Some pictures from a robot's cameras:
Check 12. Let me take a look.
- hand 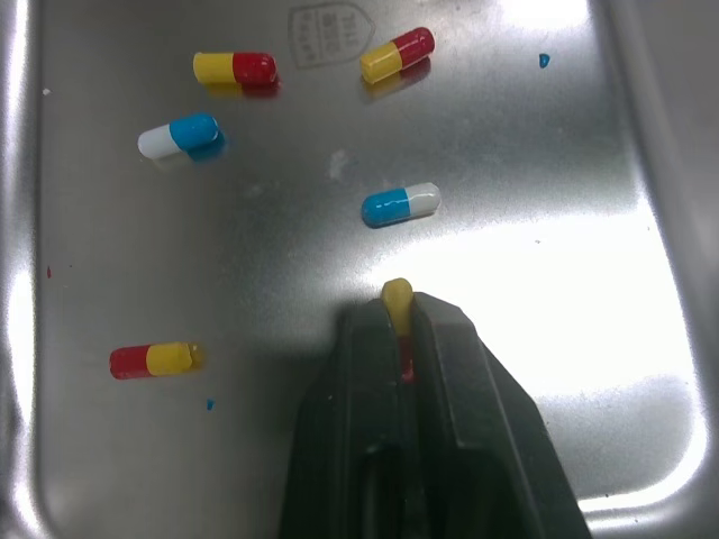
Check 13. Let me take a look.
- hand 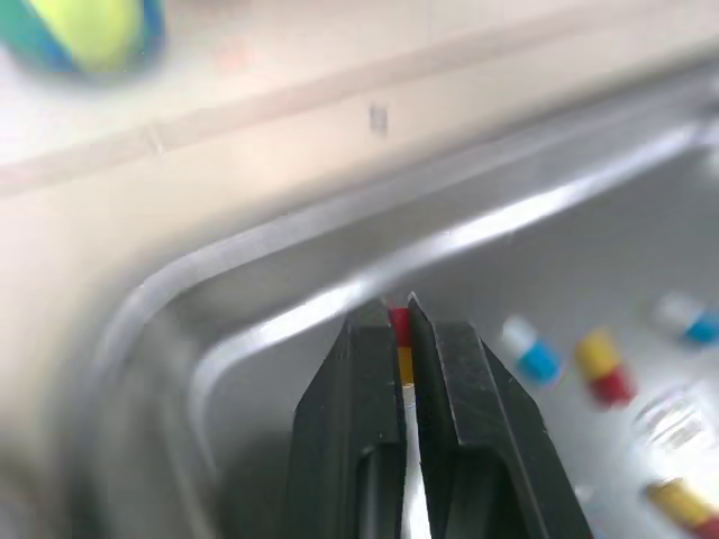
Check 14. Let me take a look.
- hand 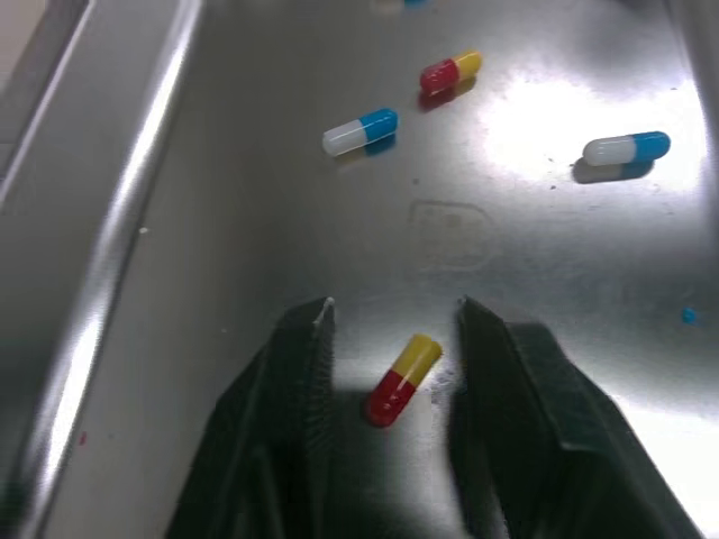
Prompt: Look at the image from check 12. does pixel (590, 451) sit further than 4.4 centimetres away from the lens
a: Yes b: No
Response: a: Yes

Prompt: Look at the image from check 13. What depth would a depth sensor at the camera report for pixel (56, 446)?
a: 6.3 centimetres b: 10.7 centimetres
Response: b: 10.7 centimetres

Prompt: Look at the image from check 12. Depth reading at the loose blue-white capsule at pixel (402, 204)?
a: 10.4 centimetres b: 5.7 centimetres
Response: a: 10.4 centimetres

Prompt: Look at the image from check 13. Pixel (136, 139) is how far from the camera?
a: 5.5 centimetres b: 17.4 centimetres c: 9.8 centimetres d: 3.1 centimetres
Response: b: 17.4 centimetres

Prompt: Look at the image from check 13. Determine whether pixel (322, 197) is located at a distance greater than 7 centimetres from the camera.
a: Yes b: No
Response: a: Yes

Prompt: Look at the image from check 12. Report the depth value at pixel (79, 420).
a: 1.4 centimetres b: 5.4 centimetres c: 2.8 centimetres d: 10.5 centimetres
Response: d: 10.5 centimetres

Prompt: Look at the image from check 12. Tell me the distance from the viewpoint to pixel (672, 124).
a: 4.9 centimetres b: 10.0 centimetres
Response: b: 10.0 centimetres

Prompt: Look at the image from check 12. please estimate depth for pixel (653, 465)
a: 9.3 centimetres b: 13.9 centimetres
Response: a: 9.3 centimetres

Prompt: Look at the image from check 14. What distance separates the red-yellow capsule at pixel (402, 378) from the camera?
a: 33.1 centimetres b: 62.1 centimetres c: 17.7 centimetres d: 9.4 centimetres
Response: d: 9.4 centimetres

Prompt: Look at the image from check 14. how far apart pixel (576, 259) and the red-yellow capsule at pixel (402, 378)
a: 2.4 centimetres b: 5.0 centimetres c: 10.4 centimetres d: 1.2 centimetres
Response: b: 5.0 centimetres

